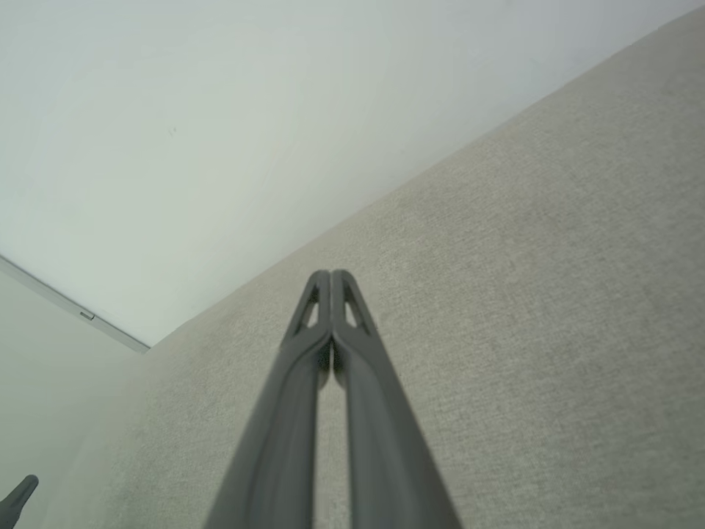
Need the camera-distance difference: the point at (538,225) minus the point at (685,275). -> Approx. 7.9cm.
Find the distance between the point at (258,54) and the camera. -> Approx. 54.2cm.
What depth would a depth sensor at the camera report for the point at (366,259)? -> Approx. 37.8cm.
What distance is the point at (119,180) from the camera at? -> Approx. 69.7cm.
